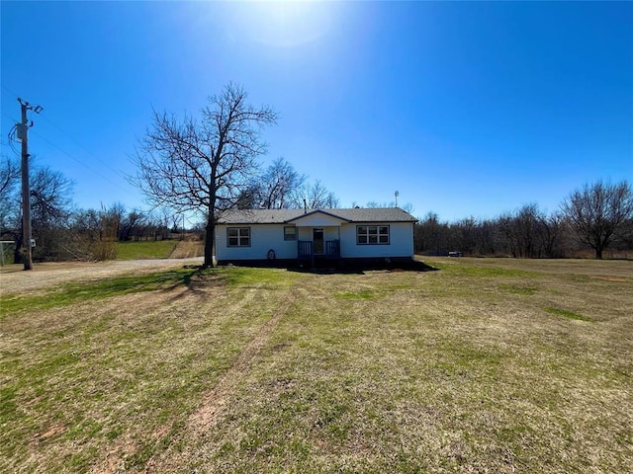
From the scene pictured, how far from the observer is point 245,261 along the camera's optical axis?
18047 millimetres

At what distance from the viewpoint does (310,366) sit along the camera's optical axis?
3820 mm

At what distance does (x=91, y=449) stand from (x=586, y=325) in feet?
25.6

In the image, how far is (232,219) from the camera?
59.0ft

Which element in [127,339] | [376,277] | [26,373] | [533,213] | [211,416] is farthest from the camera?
[533,213]

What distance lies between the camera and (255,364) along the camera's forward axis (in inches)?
152

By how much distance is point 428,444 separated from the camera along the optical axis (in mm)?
2402

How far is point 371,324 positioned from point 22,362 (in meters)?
5.23

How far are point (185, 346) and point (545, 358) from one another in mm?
5173

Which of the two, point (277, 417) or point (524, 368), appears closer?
point (277, 417)

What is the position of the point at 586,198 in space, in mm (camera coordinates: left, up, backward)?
(-25408, 3590, -28031)

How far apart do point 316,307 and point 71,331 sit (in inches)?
184

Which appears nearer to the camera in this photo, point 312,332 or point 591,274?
point 312,332

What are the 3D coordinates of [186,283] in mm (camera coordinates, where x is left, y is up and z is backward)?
(4548, -1643, -10398)

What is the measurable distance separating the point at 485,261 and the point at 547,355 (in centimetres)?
1933

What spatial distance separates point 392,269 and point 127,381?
1482cm

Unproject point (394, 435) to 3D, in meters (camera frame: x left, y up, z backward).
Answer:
(-0.66, -1.68, -2.51)

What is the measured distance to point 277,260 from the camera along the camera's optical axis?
18.2 m

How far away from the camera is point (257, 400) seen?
3.04 meters

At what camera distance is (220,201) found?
15.4 m

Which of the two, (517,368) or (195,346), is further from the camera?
(195,346)

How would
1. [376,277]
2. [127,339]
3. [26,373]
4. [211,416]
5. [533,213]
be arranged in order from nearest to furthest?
[211,416] → [26,373] → [127,339] → [376,277] → [533,213]

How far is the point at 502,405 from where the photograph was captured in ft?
9.77
